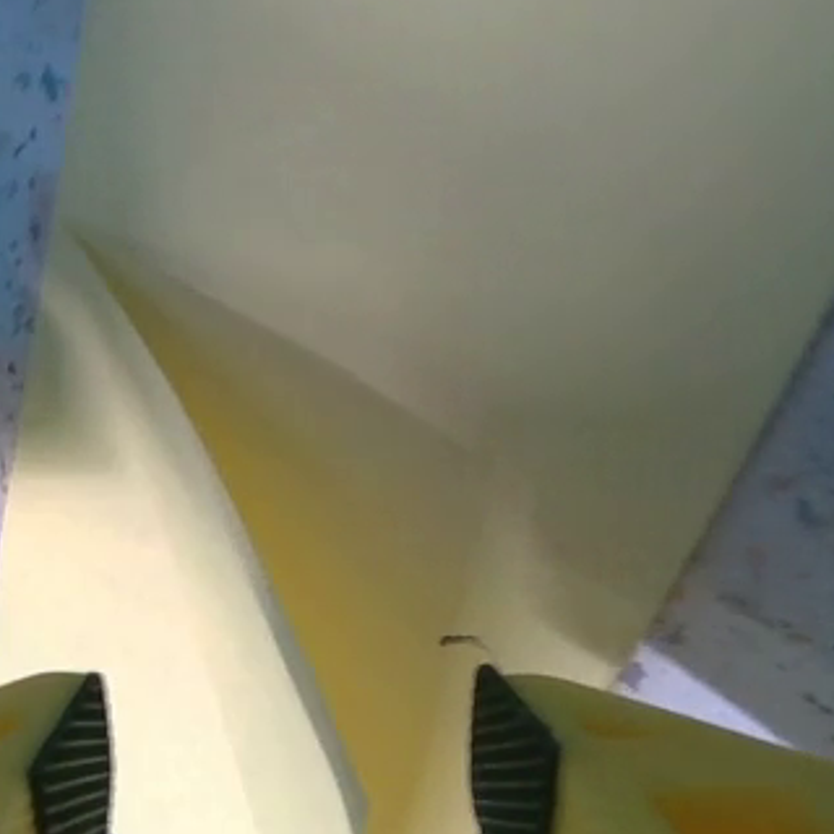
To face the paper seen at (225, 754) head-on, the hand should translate 0.9 cm left and 4.7 cm down.
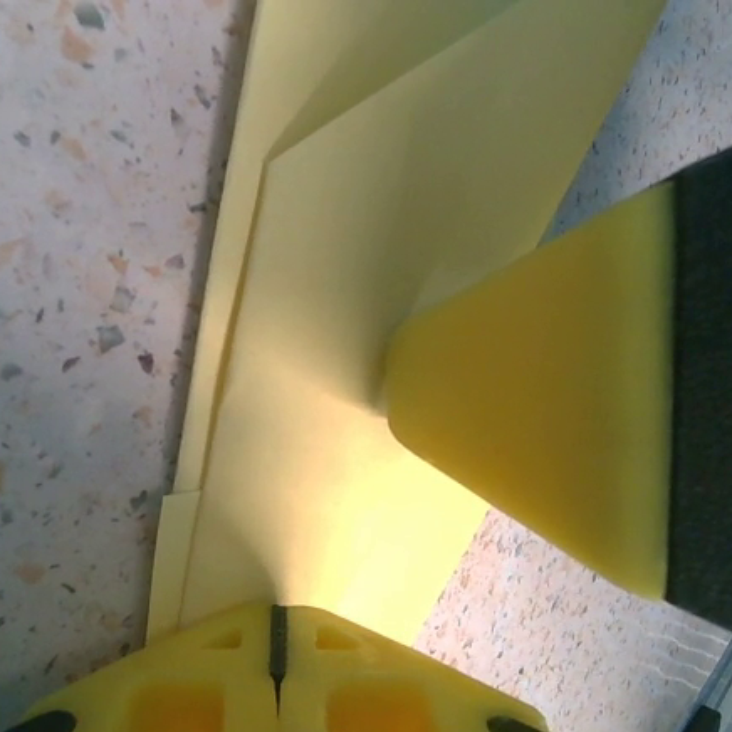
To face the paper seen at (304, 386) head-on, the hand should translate 0.3 cm right and 3.4 cm up.
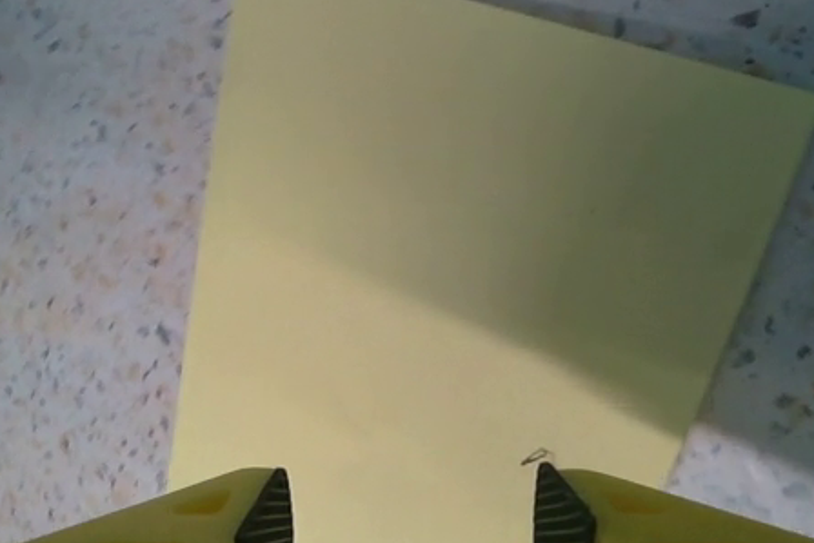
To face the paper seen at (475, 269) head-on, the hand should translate 1.0 cm right and 1.6 cm up.
